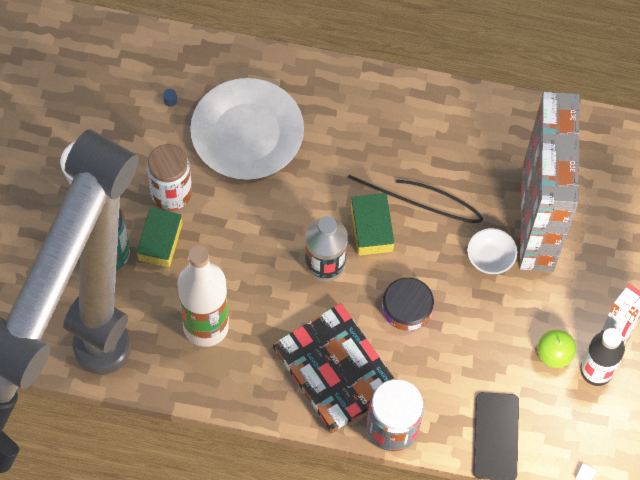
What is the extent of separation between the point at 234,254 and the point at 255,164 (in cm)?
16.9

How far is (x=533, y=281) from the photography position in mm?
3133

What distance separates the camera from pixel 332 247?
3.02 metres

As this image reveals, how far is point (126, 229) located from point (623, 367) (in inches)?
33.61

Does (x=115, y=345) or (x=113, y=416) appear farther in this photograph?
(x=113, y=416)

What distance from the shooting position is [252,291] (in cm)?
311.5

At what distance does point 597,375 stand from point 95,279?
835 millimetres

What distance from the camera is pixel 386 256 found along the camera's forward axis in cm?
314.6

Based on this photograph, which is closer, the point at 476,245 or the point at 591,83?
the point at 476,245

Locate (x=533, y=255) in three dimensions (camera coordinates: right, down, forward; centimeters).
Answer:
(35.5, 2.6, 308.2)

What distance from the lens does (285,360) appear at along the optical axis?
119.91 inches

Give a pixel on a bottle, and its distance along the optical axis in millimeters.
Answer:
[326,249], 3016 millimeters

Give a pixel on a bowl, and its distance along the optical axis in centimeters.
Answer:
[492, 251], 314.9 centimeters

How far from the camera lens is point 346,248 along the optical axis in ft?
10.03

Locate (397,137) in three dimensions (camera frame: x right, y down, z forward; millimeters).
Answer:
(135, -179, 3236)

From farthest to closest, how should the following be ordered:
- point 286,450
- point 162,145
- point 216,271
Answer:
point 286,450 > point 162,145 > point 216,271

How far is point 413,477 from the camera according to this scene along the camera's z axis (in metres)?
3.77

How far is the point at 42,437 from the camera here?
378.2cm

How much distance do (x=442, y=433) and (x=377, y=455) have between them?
0.11 meters
